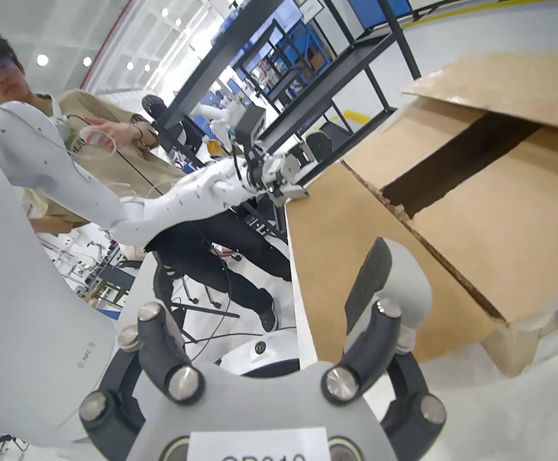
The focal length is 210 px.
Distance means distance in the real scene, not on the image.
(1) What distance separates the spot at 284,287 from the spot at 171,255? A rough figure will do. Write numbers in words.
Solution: Seventy-five centimetres.
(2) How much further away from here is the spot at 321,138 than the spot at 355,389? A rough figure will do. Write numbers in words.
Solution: Thirty-three centimetres.
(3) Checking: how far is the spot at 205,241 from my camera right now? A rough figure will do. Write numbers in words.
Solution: Ninety-three centimetres.
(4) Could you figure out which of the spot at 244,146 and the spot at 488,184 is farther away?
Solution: The spot at 244,146.
